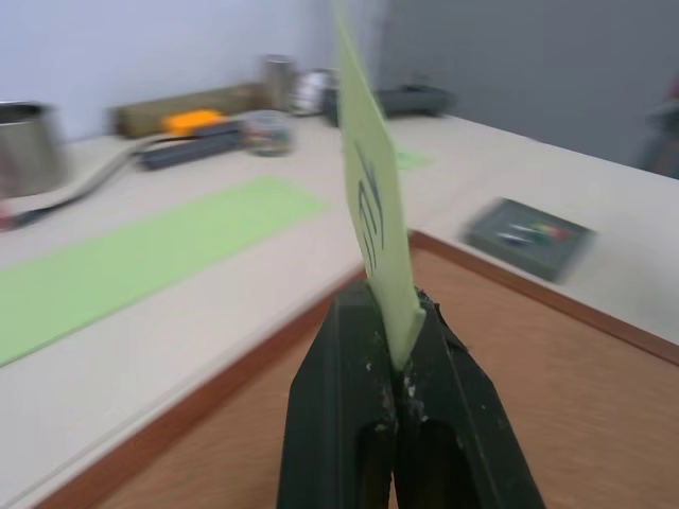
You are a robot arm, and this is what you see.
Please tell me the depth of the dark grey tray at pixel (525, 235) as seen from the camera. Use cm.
Maybe 36.9cm.
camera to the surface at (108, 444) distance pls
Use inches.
Maybe 7.7in.
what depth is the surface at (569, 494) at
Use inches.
Close to 7.1in.
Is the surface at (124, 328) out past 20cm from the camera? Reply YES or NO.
YES.
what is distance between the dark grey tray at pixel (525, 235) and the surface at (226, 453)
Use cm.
Approximately 30.1cm.
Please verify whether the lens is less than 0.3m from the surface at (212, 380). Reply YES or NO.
YES.
